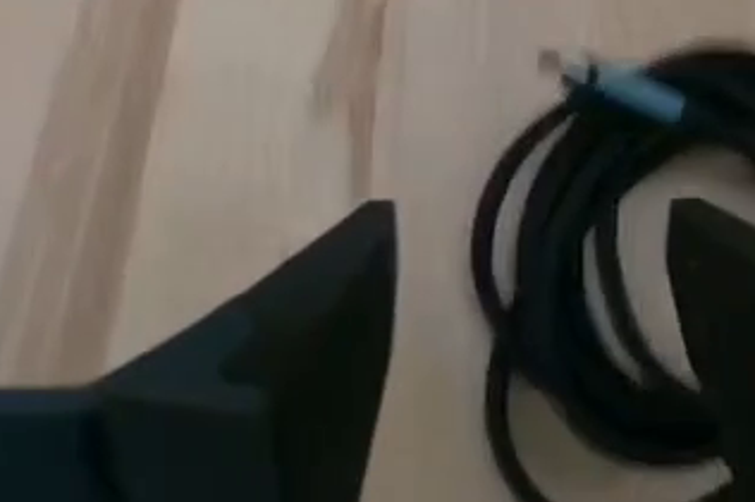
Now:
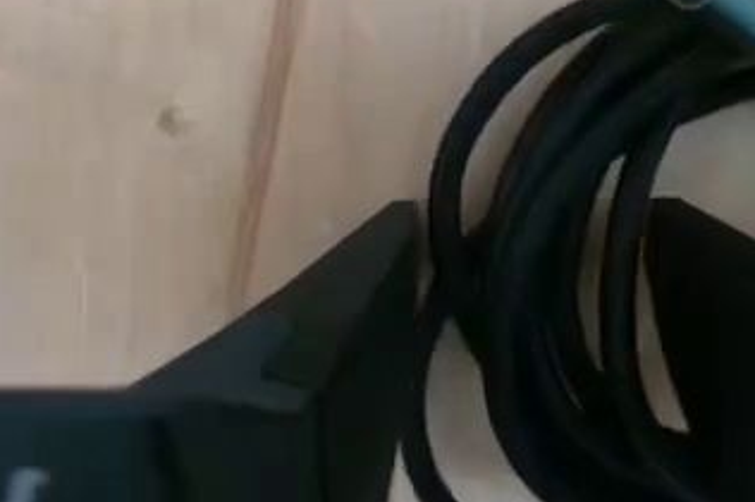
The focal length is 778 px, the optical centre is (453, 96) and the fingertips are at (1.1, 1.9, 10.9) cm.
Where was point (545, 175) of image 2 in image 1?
[545, 229]
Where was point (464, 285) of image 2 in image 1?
[516, 343]
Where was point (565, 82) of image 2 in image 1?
[545, 168]
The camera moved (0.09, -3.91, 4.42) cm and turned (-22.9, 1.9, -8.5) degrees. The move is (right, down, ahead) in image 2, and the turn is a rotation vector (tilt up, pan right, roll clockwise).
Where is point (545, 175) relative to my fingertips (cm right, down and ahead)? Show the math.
Same point in image 1: (545, 229)
Lens distortion: small
Without the rotation = (545, 229) rotated by (22.9, -1.9, 8.5) degrees = (522, -75)
Disparity in y = -75 - 175 = -250 px
Pixels from centre = -75 - 96 = -171 px
Depth = (focal length * move down - pixels from centre * move ahead) / disparity = (778 * (-3.91) - (-171) * 4.42) / (-250) = (-3041.98 - (-755.82)) / (-250) = -2286.16 / (-250) = 9.1 cm
Right of the camera = (x - centre x) * depth / focal length = (545 - 453) * 9.1 / 778 = 1.1 cm
Down from the camera = (y - centre y) * depth / focal length = (175 - 96) * 9.1 / 778 = 0.9 cm
From the fingertips = (right, down, depth) - fingertips = (1.1, 0.9, 9.1) - (1.1, 1.9, 10.9) = (0.0, -1.0, -1.8) cm
Between the fingers? maybe
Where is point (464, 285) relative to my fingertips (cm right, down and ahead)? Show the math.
Same point in image 1: (516, 343)
Lens distortion: small
Without the rotation = (516, 343) rotated by (22.9, -1.9, 8.5) degrees = (475, 29)
Disparity in y = 29 - 285 = -256 px
Pixels from centre = 29 - 96 = -67 px
Depth = (focal length * move down - pixels from centre * move ahead) / disparity = (778 * (-3.91) - (-67) * 4.42) / (-256) = (-3041.98 - (-296.14)) / (-256) = -2745.84 / (-256) = 10.7 cm
Right of the camera = (x - centre x) * depth / focal length = (464 - 453) * 10.7 / 778 = 0.2 cm
Down from the camera = (y - centre y) * depth / focal length = (285 - 96) * 10.7 / 778 = 2.6 cm
From the fingertips = (right, down, depth) - fingertips = (0.2, 2.6, 10.7) - (1.1, 1.9, 10.9) = (-0.9, 0.7, -0.2) cm
Between the fingers? yes
